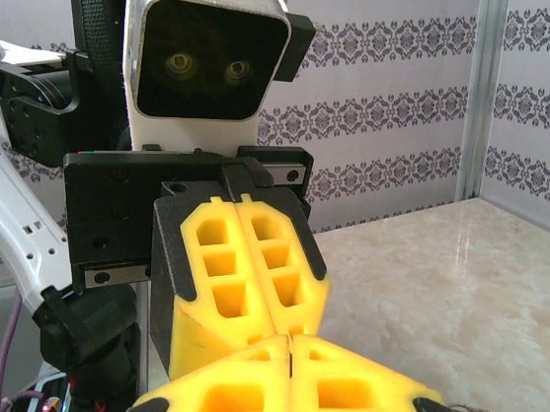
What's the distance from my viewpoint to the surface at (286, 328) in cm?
about 10.9 centimetres
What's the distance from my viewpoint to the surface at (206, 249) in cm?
about 11.6 centimetres
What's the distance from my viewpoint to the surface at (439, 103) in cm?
about 81.1 centimetres
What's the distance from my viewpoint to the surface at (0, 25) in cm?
about 55.3 centimetres
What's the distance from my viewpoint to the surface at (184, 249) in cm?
about 11.4 centimetres
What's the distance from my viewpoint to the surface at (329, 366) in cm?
about 7.4 centimetres
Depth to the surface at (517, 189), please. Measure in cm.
about 78.8 centimetres
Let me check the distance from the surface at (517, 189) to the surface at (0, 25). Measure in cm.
about 94.7 centimetres
